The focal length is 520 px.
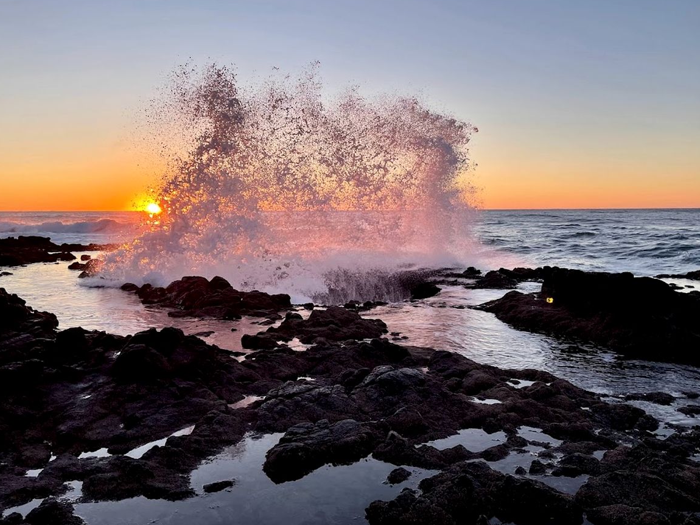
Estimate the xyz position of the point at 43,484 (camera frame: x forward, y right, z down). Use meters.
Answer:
(5.25, -3.04, 2.20)

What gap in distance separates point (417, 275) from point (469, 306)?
6808mm

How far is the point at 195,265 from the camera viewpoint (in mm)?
21236

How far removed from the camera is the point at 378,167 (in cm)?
2657

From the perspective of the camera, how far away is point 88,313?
48.6 feet

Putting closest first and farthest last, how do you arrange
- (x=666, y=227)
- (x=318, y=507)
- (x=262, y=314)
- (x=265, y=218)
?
(x=318, y=507)
(x=262, y=314)
(x=265, y=218)
(x=666, y=227)

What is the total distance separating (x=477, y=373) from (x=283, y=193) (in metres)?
16.1

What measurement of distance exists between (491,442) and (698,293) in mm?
11250

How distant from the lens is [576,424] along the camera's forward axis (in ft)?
21.6

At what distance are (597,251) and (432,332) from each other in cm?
2980

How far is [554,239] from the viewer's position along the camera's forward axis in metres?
51.1

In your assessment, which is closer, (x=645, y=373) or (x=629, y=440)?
(x=629, y=440)

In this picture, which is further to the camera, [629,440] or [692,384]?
[692,384]

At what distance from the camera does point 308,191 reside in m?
23.8

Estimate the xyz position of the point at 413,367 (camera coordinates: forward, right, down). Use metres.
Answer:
(9.33, 1.13, 1.87)

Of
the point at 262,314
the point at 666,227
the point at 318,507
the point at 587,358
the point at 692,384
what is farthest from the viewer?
the point at 666,227

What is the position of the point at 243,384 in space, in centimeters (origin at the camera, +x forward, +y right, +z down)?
(834, -169, 193)

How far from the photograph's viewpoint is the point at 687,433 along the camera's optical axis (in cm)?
655

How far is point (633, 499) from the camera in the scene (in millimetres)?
4865

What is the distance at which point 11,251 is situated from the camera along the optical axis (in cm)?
3581

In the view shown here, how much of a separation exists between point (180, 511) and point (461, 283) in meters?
18.4

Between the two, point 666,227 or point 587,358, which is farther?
point 666,227

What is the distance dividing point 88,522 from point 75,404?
2.90 meters
